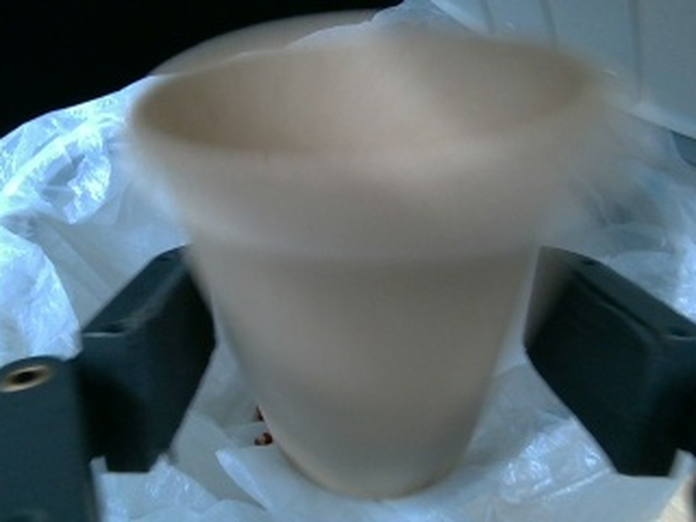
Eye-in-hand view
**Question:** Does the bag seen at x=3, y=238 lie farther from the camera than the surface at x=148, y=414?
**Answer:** Yes

